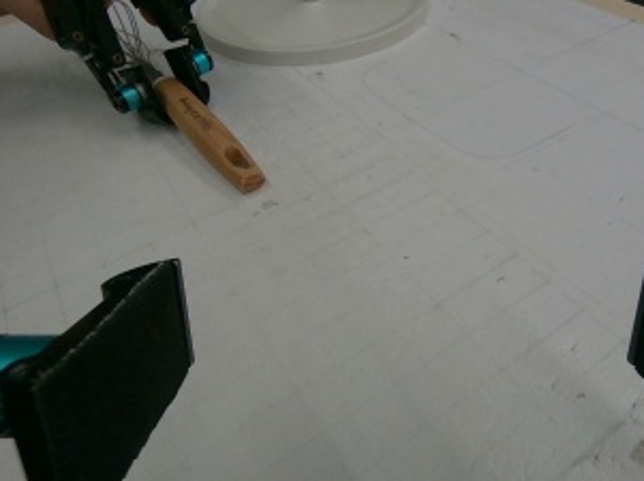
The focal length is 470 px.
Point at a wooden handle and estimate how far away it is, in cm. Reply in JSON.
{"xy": [219, 146], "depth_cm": 26.9}
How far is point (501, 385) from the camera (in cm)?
17.8
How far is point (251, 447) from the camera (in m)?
0.169
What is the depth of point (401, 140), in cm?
28.9
